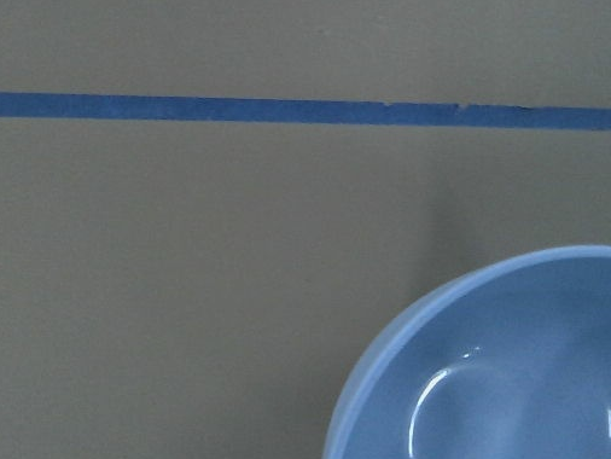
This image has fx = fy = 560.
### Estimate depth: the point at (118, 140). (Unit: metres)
0.231 m

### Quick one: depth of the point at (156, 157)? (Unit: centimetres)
23.3 cm

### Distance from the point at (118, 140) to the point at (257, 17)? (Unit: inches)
3.1 in

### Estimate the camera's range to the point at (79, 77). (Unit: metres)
0.227 m

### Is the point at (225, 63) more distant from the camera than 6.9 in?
yes

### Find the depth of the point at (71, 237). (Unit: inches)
9.1 in

